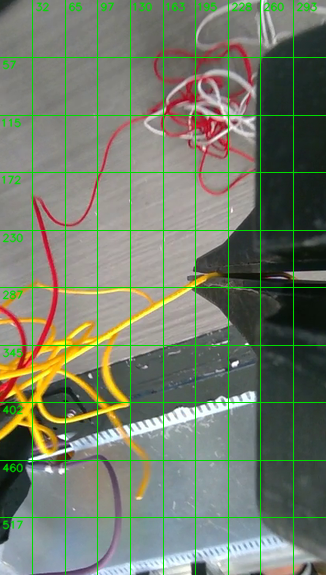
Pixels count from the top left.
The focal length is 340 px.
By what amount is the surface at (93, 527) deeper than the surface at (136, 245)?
10.7 in
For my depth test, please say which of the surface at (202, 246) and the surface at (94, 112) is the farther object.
the surface at (202, 246)
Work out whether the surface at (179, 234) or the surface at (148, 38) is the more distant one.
the surface at (179, 234)
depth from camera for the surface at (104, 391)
17.4 in
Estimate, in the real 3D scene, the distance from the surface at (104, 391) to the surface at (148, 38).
15.0 in
